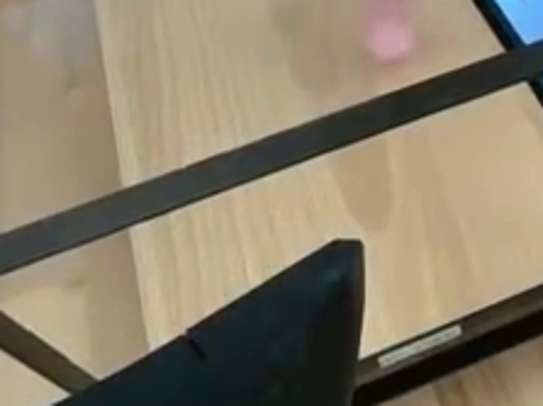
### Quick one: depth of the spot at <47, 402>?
39.8 cm

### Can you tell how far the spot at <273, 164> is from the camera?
20.2 cm

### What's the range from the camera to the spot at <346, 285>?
9.3 cm

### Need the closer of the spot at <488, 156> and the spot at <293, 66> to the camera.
The spot at <488, 156>

